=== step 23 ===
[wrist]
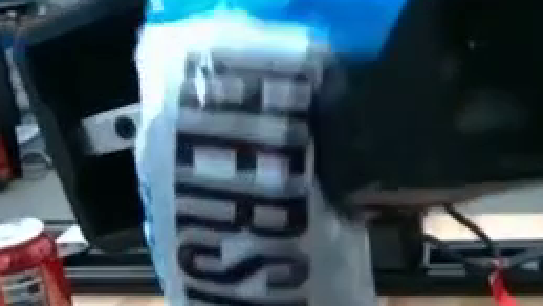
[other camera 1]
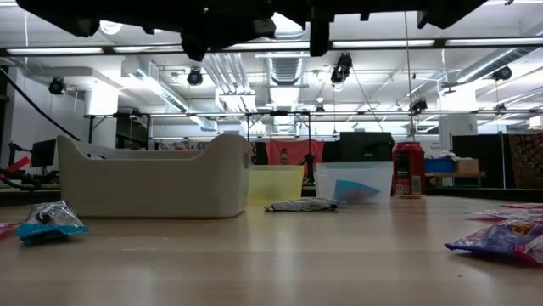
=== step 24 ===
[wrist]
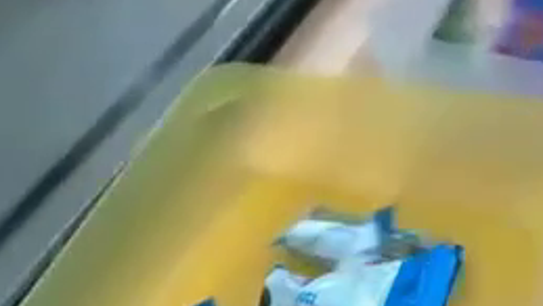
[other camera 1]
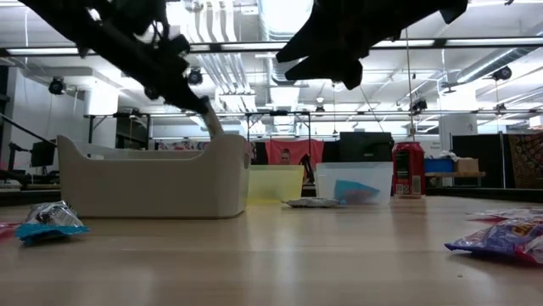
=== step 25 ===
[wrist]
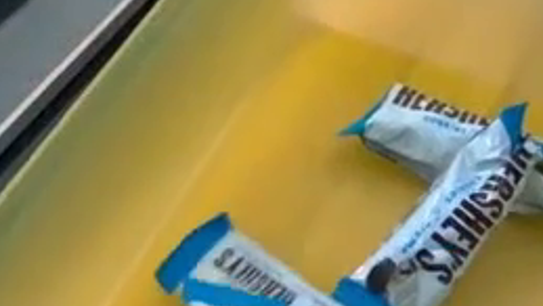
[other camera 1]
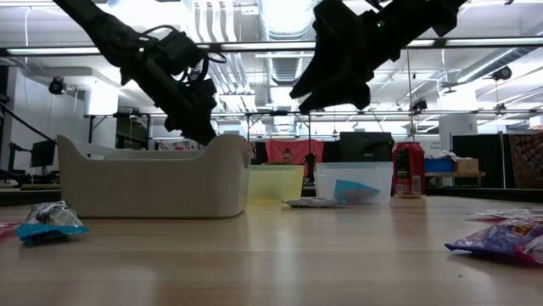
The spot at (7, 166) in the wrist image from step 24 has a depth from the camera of 189 cm.
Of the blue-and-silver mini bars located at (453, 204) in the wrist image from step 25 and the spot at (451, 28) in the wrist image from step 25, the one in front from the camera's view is the blue-and-silver mini bars located at (453, 204) in the wrist image from step 25.
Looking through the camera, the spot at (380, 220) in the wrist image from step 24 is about 29 cm away.
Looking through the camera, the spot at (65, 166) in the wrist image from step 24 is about 184 cm away.
